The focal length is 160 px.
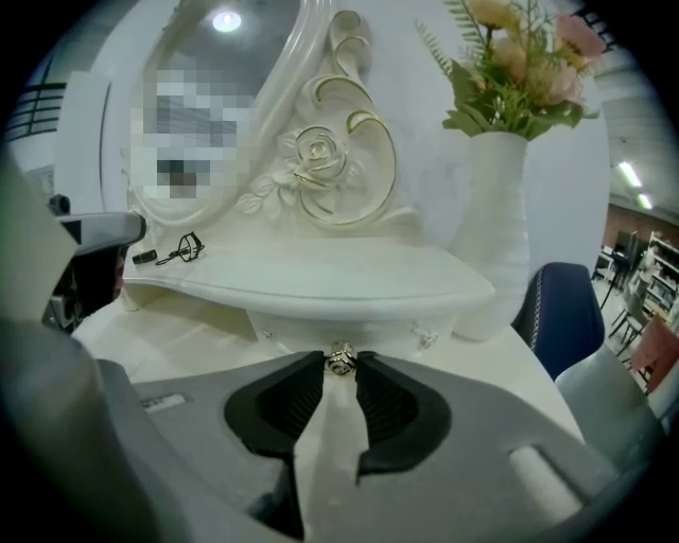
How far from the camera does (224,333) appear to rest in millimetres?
168

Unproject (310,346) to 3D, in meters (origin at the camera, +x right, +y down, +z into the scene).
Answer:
(-0.024, 0.061, 0.120)

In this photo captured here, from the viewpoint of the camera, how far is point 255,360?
14.0 centimetres

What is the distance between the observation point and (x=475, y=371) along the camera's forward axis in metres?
0.11

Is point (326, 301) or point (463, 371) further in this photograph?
point (463, 371)

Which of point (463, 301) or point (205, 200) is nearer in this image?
point (463, 301)

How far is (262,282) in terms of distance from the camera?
0.10 m

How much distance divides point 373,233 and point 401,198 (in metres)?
0.05

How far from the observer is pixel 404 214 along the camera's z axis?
0.574ft

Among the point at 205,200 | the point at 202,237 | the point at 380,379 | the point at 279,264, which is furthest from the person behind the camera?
the point at 202,237

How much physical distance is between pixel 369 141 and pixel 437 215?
0.12 meters

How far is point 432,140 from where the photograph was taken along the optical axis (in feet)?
0.45

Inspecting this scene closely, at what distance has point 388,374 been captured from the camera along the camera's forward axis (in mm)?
71

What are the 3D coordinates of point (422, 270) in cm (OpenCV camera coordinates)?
(5.6, 0.0, 10.3)

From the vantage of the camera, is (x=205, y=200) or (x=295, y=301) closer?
(x=295, y=301)

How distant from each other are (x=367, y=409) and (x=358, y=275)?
3.54 inches

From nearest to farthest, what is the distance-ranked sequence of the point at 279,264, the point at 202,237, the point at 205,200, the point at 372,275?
the point at 372,275
the point at 279,264
the point at 205,200
the point at 202,237

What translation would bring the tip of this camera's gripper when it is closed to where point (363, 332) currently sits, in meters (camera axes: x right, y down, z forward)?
(0.023, -0.008, 0.005)

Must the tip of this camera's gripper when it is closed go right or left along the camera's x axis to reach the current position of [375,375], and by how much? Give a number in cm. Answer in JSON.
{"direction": "right", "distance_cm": 2.6}

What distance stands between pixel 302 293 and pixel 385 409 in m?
0.08

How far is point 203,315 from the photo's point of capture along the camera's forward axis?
19.6cm

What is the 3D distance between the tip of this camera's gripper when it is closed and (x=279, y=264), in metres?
0.07

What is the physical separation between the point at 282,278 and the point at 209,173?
0.723 ft

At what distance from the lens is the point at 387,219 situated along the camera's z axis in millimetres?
179

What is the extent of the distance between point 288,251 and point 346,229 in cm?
7.6

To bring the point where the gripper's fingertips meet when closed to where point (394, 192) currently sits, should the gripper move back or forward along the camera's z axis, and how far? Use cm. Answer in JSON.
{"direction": "forward", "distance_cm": 5.8}

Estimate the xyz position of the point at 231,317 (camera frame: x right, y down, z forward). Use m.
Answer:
(-0.145, 0.063, 0.185)
